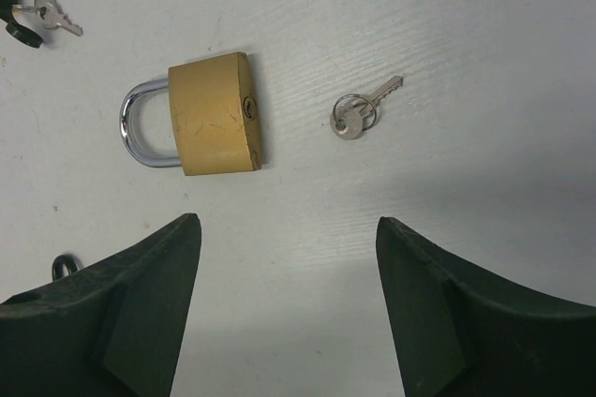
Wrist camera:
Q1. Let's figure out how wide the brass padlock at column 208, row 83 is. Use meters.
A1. 0.064 m.

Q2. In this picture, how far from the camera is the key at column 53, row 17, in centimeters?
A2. 28.5 cm.

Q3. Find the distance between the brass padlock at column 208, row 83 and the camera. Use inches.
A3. 8.9 in.

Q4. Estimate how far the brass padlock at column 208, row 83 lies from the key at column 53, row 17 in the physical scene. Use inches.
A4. 5.8 in.

